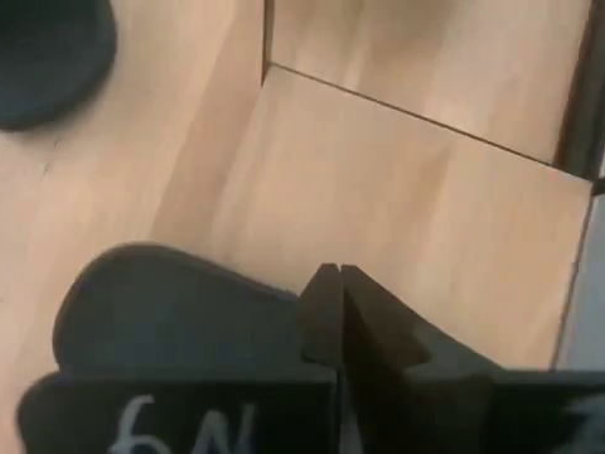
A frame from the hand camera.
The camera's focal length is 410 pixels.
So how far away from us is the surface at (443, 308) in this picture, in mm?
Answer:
220 mm or so.
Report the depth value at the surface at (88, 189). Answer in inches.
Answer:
Maybe 9.9 in.
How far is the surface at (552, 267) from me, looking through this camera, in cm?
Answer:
Maybe 22.9 cm.
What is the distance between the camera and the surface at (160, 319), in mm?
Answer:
The depth is 180 mm.
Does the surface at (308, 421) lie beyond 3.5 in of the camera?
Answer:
no
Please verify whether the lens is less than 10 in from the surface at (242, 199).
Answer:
yes
